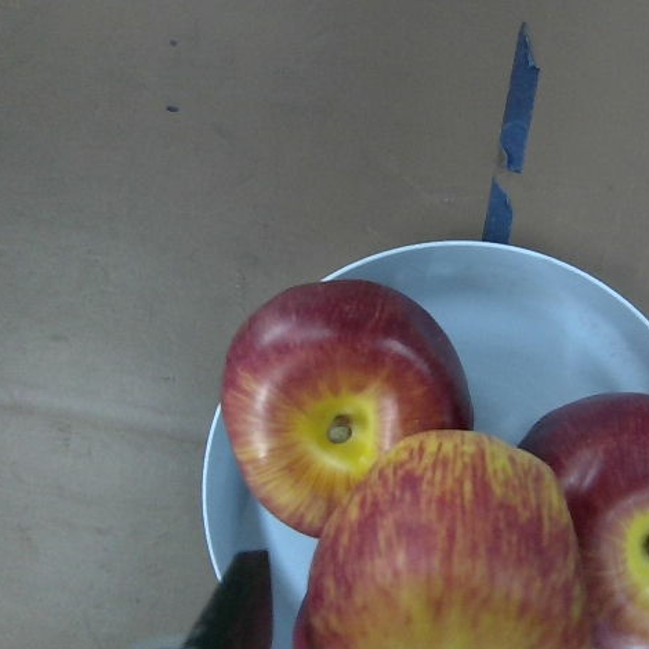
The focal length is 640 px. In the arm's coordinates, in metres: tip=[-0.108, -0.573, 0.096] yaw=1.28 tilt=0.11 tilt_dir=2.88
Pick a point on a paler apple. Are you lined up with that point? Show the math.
Paler apple: pixel (448, 551)
Spot straight below the gripper: (463, 564)
Offset right in the image ≈ -0.005 m
Offset up in the image ≈ 0.017 m
Image right, in the arm's axes = (cos(yaw), sin(yaw)) = (cos(1.28), sin(1.28)) = (0.287, 0.958)
Image up, in the arm's axes = (-sin(yaw), cos(yaw)) = (-0.958, 0.287)
Move = offset right * image right + offset up * image up = -0.005 * (0.287, 0.958) + 0.017 * (-0.958, 0.287) = (-0.018, 0.000) m
New position = tip + move = (-0.108, -0.573) + (-0.018, 0.000) = (-0.126, -0.573) m
Distance to move = sqrt((-0.018)^2 + 0.000^2) = 0.018 m
Lined up (within 0.02 m)? 0.018 < 0.02, so yes
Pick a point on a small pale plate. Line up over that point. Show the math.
Small pale plate: pixel (551, 319)
Spot straight below the gripper: (463, 564)
Offset right in the image ≈ 0.038 m
Offset up in the image ≈ 0.062 m
Image right, in the arm's axes = (cos(yaw), sin(yaw)) = (cos(1.28), sin(1.28)) = (0.287, 0.958)
Image up, in the arm's axes = (-sin(yaw), cos(yaw)) = (-0.958, 0.287)
Move = offset right * image right + offset up * image up = 0.038 * (0.287, 0.958) + 0.062 * (-0.958, 0.287) = (-0.048, 0.054) m
New position = tip + move = (-0.108, -0.573) + (-0.048, 0.054) = (-0.156, -0.519) m
Distance to move = sqrt((-0.048)^2 + 0.054^2) = 0.072 m
Lined up to begin with (within 0.02 m)? 0.072 >= 0.02, so no
